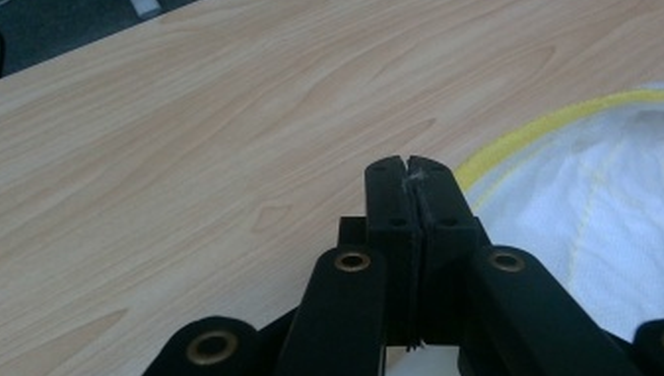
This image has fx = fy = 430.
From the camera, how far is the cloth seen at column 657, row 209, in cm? 18.9cm
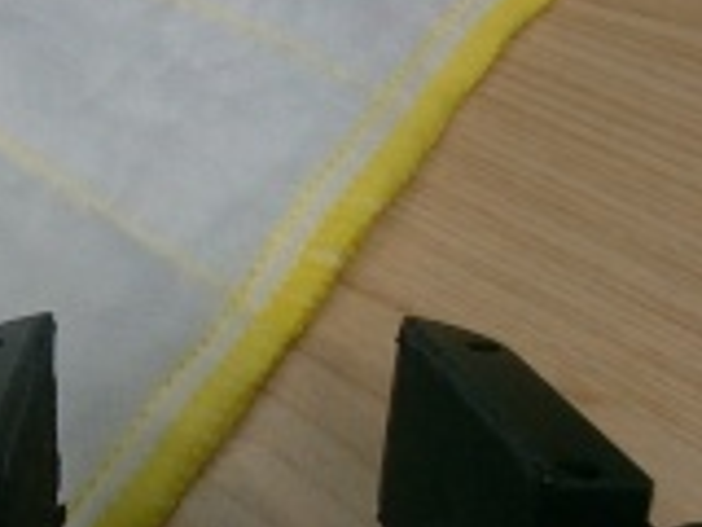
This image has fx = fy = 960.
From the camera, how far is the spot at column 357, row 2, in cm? 18.4cm
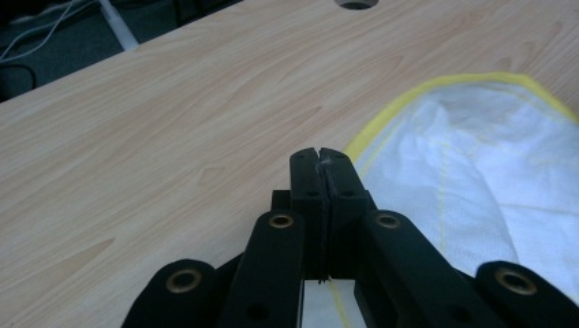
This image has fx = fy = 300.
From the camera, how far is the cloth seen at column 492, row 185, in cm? 19.2cm
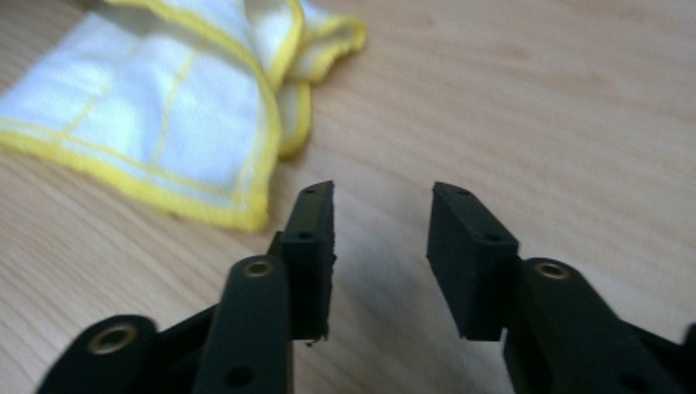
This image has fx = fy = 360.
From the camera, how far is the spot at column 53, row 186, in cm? 13.8cm
